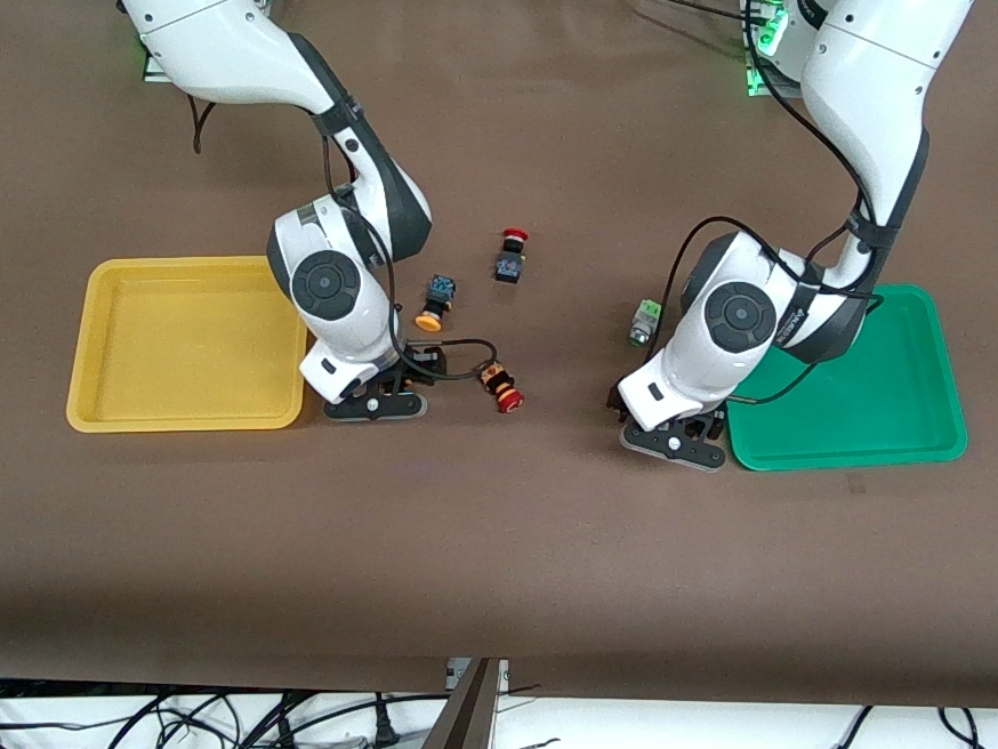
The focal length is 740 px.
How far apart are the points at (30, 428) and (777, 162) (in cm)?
120.1
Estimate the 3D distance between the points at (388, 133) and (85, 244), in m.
0.50
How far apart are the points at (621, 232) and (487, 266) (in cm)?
21.8
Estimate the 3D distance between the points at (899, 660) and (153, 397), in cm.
107.7
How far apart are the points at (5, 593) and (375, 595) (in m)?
0.49
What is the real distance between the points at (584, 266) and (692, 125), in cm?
31.7
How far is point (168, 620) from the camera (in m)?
0.98
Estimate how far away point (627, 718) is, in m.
0.95
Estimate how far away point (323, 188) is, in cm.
118.9
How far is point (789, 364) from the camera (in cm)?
108.7
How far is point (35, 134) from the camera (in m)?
1.23
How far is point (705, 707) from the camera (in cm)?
95.4
